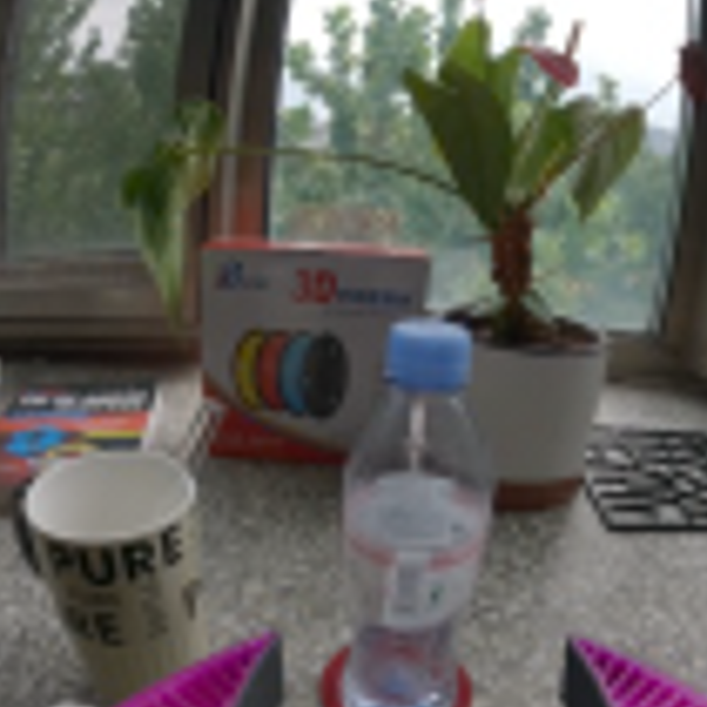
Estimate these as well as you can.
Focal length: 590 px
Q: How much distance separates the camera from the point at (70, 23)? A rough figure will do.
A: 730 mm
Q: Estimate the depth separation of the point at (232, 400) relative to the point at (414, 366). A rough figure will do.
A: 349 mm
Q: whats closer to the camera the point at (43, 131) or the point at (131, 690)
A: The point at (131, 690)
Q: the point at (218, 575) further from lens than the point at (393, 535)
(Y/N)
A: Y
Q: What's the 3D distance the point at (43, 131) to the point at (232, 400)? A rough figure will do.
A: 593 mm
